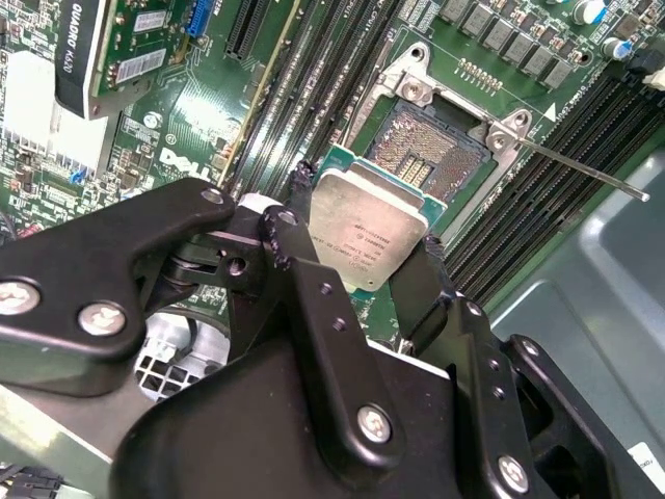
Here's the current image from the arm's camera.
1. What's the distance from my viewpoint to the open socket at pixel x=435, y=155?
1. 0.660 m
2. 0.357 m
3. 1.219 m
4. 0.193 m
4.
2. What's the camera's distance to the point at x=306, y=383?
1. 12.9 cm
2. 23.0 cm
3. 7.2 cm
3.
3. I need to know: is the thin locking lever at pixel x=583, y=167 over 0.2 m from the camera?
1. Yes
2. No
2.
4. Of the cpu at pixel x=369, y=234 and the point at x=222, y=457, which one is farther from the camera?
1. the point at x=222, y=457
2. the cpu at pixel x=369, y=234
2.
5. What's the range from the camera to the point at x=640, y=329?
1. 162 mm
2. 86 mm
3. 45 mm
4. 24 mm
1.
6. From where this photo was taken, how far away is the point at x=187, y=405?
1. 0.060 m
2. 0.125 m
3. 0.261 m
1.
